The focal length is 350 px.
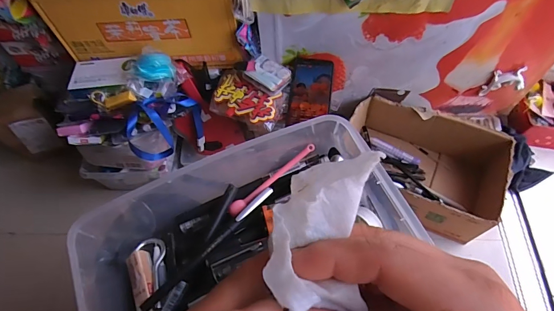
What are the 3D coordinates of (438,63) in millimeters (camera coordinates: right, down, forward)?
(319, -182, 699)

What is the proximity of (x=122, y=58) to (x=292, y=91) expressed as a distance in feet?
1.113

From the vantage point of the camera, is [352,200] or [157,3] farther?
[157,3]

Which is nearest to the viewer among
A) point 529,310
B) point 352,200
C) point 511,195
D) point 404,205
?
point 352,200

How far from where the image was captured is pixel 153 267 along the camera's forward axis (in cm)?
31.5

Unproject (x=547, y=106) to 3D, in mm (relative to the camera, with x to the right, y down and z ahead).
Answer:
(610, -110, 799)

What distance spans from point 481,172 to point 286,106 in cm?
46.3

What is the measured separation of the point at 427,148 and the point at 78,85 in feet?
2.527

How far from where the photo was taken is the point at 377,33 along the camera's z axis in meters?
0.640

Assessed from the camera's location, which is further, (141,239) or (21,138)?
(21,138)

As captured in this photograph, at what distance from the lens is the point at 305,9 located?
0.597 m

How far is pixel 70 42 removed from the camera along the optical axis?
671 mm

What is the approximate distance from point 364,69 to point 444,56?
15.0 centimetres

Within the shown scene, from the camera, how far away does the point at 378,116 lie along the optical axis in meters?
0.819

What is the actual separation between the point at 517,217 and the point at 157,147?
0.779 metres

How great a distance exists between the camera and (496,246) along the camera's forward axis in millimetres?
754

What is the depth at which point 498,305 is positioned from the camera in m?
0.123

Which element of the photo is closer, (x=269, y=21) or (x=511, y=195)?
(x=269, y=21)

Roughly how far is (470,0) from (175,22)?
49.7 cm

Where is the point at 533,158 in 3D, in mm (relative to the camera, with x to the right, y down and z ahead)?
(598, 6, 825)

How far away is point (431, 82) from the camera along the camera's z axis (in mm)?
743

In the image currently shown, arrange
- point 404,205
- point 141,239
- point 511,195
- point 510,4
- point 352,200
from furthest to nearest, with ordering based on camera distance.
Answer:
point 511,195 > point 510,4 > point 141,239 > point 404,205 > point 352,200

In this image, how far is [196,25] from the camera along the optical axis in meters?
0.642
